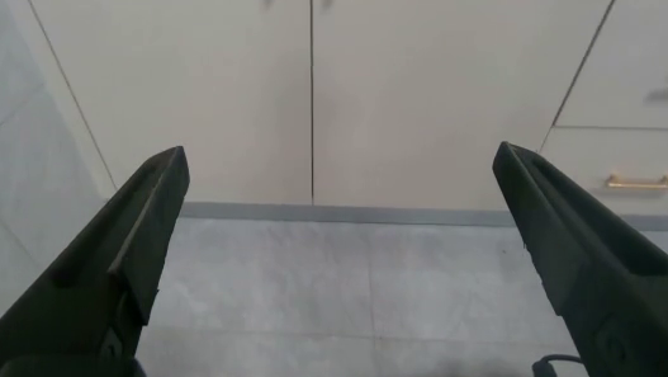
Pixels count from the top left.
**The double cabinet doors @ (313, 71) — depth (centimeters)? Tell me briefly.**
Estimated at 58.0 cm.

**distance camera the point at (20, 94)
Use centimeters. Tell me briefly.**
55.2 cm.

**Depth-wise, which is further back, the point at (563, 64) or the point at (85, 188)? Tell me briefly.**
I'd go with the point at (85, 188).

